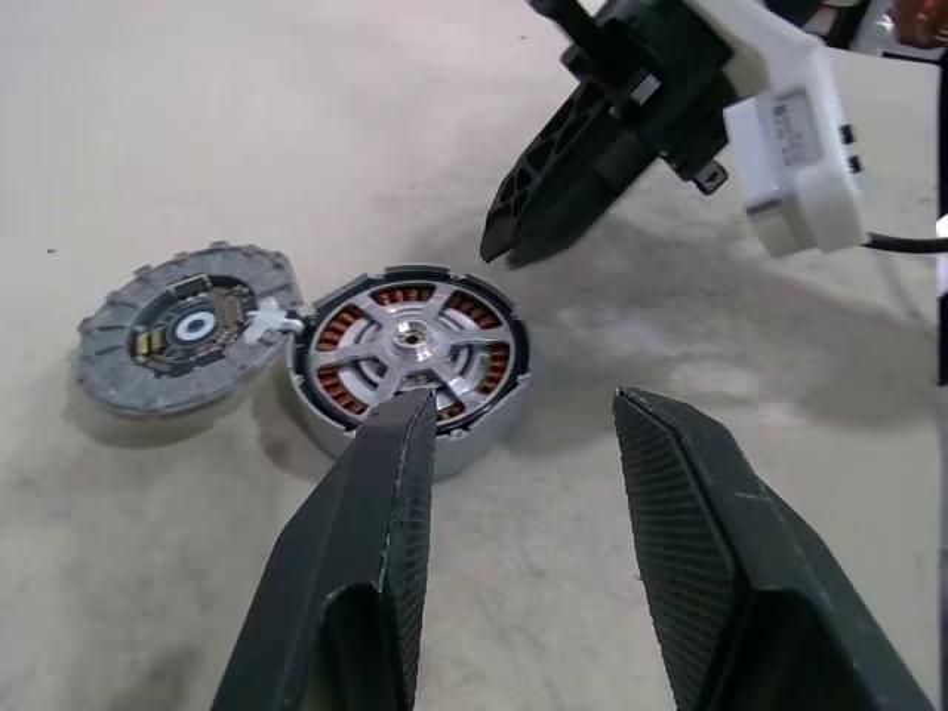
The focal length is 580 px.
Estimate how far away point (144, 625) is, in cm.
17.6
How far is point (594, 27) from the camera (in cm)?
18.4
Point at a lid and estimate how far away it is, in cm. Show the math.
Position in the image: (166, 351)
Edges: (77, 372), (296, 290)
Size in pixels = √((296 - 77)² + (372 - 290)²) = 234 px
True size ≈ 8.7 cm
Distance = focal length × true size / size in pixels = 580 × 8.7 / 234 = 21.6 cm
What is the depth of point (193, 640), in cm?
17.3
